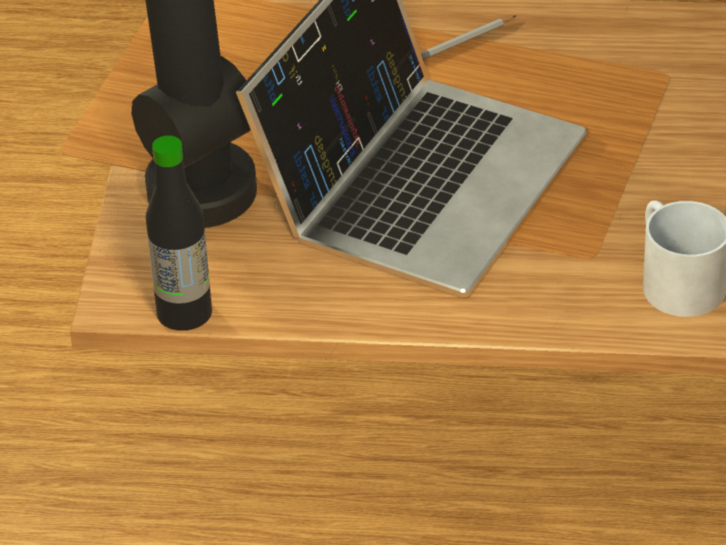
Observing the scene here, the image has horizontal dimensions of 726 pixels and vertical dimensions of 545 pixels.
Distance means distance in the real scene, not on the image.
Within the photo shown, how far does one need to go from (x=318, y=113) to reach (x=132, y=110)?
8.03 inches

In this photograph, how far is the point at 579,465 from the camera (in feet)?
12.33

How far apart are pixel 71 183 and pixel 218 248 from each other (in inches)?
53.44

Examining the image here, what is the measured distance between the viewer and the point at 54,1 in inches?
181.80

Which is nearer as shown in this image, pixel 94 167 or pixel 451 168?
pixel 451 168

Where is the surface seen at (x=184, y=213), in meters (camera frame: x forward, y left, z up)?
(2.742, 0.183, 0.061)

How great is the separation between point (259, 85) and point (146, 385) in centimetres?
113.2

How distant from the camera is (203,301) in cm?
282.6

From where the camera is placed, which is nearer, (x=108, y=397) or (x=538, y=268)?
(x=538, y=268)

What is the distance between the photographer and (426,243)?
2.91m

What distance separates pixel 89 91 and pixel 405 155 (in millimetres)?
1502

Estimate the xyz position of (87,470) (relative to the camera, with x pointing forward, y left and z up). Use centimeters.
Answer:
(378.1, 39.1, -28.0)

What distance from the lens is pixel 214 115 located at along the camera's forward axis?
2885 millimetres

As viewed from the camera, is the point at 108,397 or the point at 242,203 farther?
the point at 108,397

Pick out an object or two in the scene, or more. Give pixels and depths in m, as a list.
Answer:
- pencil (465,37): 3.190 m
- laptop (396,149): 3.032 m

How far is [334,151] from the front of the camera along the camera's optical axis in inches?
117.06

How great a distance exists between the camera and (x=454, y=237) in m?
2.92

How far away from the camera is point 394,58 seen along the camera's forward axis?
306.3 cm
